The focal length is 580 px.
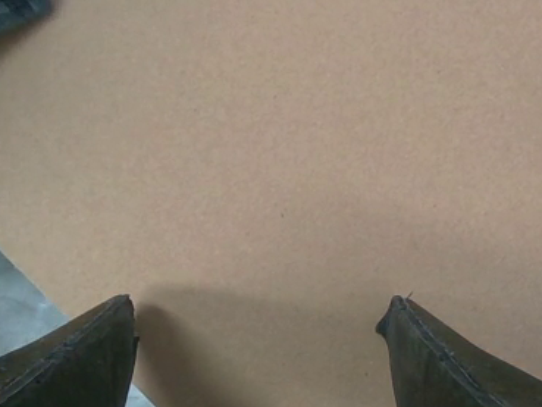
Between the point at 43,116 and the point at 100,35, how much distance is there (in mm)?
28

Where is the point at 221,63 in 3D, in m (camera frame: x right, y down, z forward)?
(-0.014, -0.038, 0.161)

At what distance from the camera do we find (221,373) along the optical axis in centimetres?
15.0

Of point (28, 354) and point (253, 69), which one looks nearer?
point (28, 354)

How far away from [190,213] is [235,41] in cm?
4.9

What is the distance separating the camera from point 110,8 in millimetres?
167

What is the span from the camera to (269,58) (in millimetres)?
160

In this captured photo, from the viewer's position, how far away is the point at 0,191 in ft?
0.53

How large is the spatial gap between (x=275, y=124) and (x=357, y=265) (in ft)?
0.14

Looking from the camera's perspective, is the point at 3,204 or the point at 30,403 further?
the point at 3,204

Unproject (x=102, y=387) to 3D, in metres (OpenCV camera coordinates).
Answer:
(-0.035, 0.038, 0.119)

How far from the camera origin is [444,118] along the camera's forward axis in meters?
0.15

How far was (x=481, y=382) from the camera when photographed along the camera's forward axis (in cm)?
8.8

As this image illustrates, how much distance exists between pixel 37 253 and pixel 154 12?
2.93 inches

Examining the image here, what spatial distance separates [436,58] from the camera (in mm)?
156

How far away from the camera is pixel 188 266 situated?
6.10 inches

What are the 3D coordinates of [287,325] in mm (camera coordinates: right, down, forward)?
(4, 32, 151)

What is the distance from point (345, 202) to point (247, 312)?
39 millimetres

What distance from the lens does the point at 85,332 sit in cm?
11.5

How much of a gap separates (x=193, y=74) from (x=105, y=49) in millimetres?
27
